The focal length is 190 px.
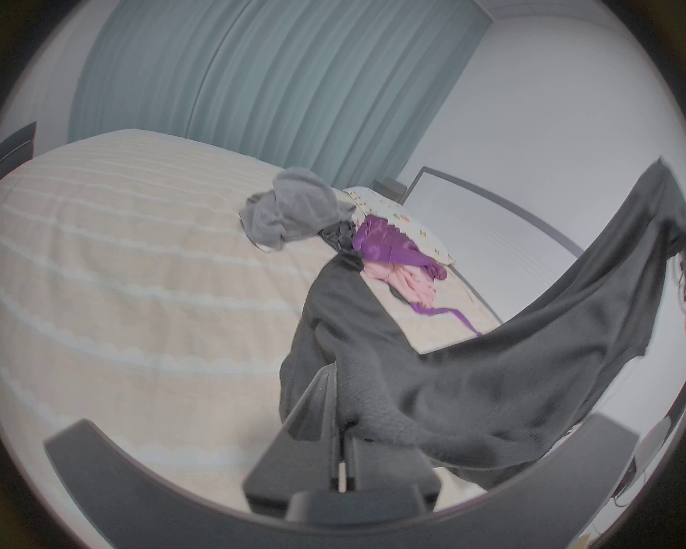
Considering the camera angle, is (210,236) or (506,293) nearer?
(210,236)

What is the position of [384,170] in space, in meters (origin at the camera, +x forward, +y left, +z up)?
(1.507, -0.379, 0.929)

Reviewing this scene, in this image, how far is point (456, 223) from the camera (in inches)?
34.87

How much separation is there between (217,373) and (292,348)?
0.08 metres

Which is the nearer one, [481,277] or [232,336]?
[232,336]

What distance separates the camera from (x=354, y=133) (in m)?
1.21

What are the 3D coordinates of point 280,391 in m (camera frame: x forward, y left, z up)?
(0.148, 0.056, -0.107)

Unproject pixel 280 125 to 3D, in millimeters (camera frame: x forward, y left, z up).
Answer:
(1052, 436, 1053)

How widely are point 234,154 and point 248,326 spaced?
1020 mm

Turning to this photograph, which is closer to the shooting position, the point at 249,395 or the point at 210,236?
the point at 249,395

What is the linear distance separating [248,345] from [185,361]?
0.06 m

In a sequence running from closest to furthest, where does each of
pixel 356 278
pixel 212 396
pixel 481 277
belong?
pixel 212 396 → pixel 356 278 → pixel 481 277

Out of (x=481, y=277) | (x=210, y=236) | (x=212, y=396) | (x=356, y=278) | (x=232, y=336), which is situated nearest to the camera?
(x=212, y=396)

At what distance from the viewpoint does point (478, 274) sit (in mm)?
733

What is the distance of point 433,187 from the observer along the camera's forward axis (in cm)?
107.3

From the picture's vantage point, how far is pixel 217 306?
0.589 ft

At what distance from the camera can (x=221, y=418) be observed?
10.6cm

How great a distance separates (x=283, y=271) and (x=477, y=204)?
3.297 feet

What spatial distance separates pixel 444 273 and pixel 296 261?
38.0cm

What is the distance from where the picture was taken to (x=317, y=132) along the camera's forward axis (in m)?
1.15

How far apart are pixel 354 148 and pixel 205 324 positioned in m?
1.58

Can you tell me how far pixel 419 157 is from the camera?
4.261ft

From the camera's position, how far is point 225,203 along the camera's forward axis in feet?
1.15
